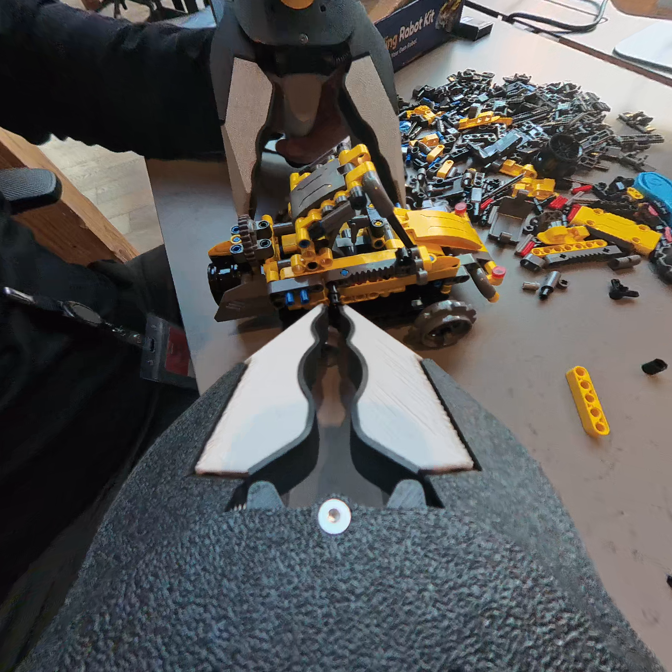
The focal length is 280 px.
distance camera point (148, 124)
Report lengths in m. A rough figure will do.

0.28 m

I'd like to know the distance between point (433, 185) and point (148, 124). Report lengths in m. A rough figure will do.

0.29 m

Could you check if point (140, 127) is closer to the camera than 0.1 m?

no

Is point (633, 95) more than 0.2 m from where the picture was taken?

yes

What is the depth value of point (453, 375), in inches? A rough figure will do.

7 in

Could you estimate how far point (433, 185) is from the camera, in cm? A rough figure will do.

26 cm

